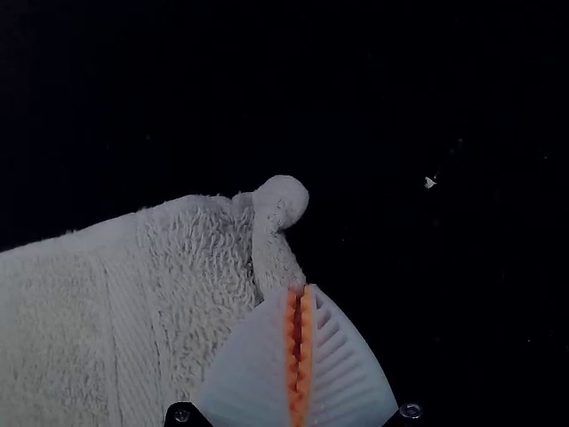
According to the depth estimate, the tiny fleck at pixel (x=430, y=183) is 0.11 m from the camera.
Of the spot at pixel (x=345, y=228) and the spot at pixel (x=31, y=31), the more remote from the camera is the spot at pixel (x=31, y=31).
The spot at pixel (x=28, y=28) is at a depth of 0.21 m.
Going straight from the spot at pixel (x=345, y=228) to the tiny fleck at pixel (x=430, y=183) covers 0.02 m.
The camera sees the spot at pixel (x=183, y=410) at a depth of 0.10 m.
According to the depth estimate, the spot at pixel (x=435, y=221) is 0.11 m from the camera.
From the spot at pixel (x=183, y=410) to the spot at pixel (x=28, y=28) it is 0.21 m.
